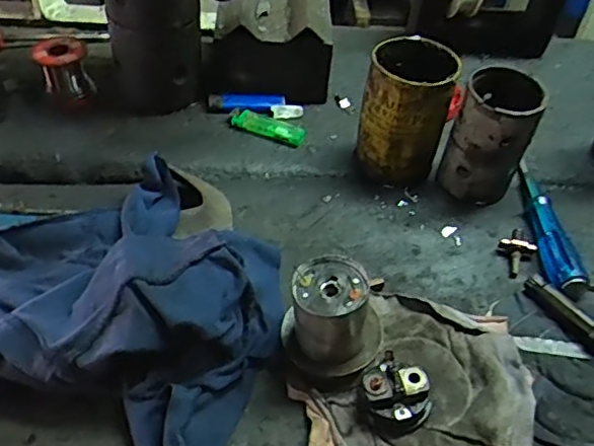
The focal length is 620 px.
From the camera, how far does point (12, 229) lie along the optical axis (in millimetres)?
489

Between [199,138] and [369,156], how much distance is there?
17.4cm

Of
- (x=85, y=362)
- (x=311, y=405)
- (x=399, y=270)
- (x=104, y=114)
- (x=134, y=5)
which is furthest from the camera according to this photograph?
(x=104, y=114)

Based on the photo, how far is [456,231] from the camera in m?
0.554

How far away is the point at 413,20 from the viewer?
0.821m

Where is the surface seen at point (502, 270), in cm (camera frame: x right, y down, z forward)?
(17.6, 4.0, 52.6)

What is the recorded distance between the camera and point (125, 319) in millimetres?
385

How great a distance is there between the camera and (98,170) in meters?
0.603

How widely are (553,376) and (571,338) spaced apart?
4.0 cm

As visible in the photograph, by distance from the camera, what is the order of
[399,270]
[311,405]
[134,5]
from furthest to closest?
1. [134,5]
2. [399,270]
3. [311,405]

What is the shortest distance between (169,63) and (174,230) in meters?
0.205

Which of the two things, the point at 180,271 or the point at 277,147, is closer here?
the point at 180,271

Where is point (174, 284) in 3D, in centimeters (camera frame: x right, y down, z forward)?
(-8.3, 4.2, 41.8)

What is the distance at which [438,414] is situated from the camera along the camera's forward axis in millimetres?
415

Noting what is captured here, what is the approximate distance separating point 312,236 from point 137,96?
251mm

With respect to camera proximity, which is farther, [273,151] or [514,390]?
[273,151]

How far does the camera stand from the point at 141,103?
2.116ft

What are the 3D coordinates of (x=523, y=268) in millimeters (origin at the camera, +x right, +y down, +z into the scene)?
(192, 38, 522)

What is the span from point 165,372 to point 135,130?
0.302 meters

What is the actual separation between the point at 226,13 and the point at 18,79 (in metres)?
0.242

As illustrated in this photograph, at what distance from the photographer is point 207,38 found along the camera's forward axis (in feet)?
2.147

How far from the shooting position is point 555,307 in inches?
19.01
